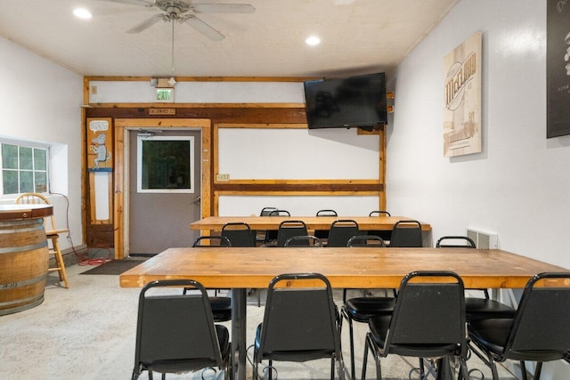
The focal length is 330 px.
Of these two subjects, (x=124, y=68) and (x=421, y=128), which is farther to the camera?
(x=124, y=68)

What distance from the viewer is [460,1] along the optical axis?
300 cm

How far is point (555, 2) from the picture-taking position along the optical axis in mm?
1896

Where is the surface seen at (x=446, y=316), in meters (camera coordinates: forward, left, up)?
(1.52, -0.75, -0.59)

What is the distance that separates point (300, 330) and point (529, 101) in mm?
2048

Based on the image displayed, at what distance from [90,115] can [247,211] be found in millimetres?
3025

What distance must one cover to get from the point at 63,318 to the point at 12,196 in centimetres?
207

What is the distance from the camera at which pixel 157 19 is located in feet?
9.65

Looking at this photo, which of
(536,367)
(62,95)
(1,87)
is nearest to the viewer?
(536,367)

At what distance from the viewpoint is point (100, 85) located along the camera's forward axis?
5.37 metres

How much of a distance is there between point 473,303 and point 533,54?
5.41 ft

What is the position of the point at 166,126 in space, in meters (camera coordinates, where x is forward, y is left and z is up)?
(5.37, 1.94, 1.04)

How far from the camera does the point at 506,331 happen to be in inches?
68.5

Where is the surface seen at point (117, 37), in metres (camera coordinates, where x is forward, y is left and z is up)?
(3.90, 2.00, 1.82)

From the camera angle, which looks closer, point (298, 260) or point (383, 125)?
point (298, 260)

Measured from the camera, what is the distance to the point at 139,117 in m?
5.38

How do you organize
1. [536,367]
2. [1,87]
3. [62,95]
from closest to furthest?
1. [536,367]
2. [1,87]
3. [62,95]

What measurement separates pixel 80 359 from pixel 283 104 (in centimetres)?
420

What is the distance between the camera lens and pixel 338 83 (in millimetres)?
4879

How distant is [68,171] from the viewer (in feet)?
16.4

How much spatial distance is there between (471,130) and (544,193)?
0.92 metres

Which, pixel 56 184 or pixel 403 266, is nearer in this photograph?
pixel 403 266

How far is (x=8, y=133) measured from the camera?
3914mm
